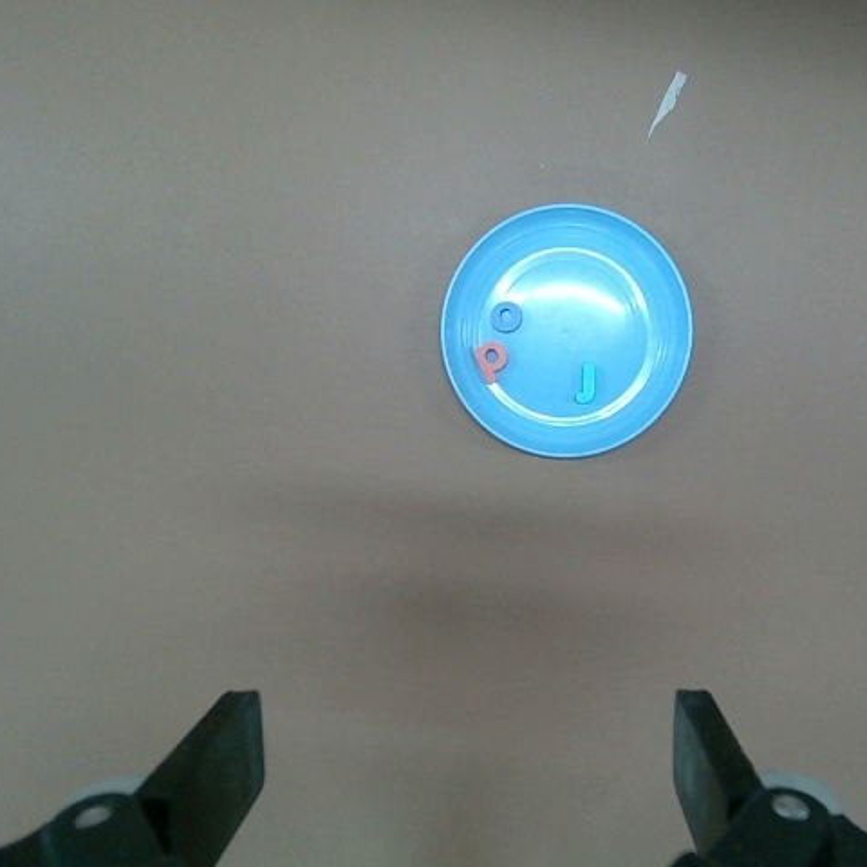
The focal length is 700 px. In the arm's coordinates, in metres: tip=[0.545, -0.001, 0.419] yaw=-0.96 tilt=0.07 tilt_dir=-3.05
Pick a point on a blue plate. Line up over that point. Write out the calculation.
Blue plate: at (568, 326)
Spot straight below the gripper: (520, 443)
Error right in the picture ≈ 0.040 m
Error up in the picture ≈ 0.093 m
Picture right, in the arm's axes = (cos(yaw), sin(yaw)) = (cos(-0.96), sin(-0.96)) = (0.574, -0.819)
Picture up, in the arm's axes = (-sin(yaw), cos(yaw)) = (0.819, 0.574)
Move = error right * picture right + error up * picture up = 0.040 * (0.574, -0.819) + 0.093 * (0.819, 0.574) = (0.099, 0.021) m
Target = tip + move = (0.545, -0.001) + (0.099, 0.021) = (0.644, 0.020) m
Length of the move = sqrt(0.099^2 + 0.021^2) = 0.101 m
Lined up before the move (within 0.02 m)? 0.101 >= 0.02, so no
